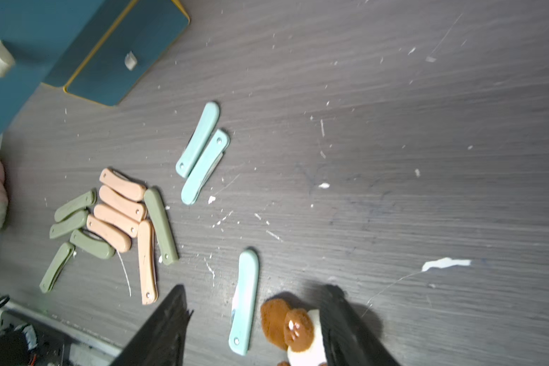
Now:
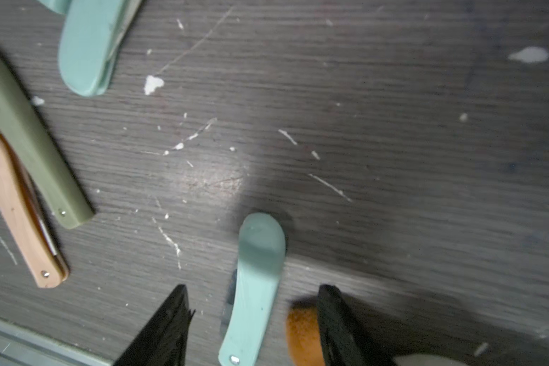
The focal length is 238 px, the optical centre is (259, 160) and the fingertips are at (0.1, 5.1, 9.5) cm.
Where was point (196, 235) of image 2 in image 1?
[222, 265]
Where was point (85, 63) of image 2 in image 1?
[190, 192]
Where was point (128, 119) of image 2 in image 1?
[200, 213]
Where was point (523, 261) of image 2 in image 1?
[349, 264]
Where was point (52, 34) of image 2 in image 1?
[180, 184]
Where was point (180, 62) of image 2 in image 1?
[221, 191]
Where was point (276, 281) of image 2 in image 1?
[254, 285]
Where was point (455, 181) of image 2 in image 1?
[315, 230]
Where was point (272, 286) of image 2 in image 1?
[252, 288]
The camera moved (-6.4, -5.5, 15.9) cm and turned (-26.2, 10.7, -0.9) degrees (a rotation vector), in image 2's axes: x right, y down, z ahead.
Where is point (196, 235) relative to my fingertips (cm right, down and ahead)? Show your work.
Match in image 1: (222, 265)
Lens distortion: small, but non-square pixels can throw off triangulation
Estimated depth ≈ 12.6 cm
Right of the camera ≈ -3.3 cm
Down from the camera ≈ 3.7 cm
Offset = (right, down, depth) - fingertips = (-3.3, 3.7, 12.6) - (0.1, 5.1, 9.5) = (-3.4, -1.4, 3.1) cm
If I closed now, would that point be between the fingertips? no
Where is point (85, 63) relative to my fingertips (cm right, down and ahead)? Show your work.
Match in image 1: (190, 192)
Lens distortion: small
With the camera's turn undone = (190, 192) rotated by (26.2, -10.7, 0.9) degrees = (133, 76)
Shift in x = 133 - 85 = 48 px
Pixels from centre = 133 - 259 = -126 px
Depth = (focal length · move right - pixels from centre · move ahead) / shift = (238 · (-6.4) - (-126) · 15.9) / 48 = (-1523.2 - (-2003.4)) / 48 = 480.2 / 48 = 10.0 cm
Right of the camera ≈ -7.3 cm
Down from the camera ≈ -3.8 cm
Offset = (right, down, depth) - fingertips = (-7.3, -3.8, 10.0) - (0.1, 5.1, 9.5) = (-7.4, -8.9, 0.5) cm
If I closed now, would that point be between the fingertips? no
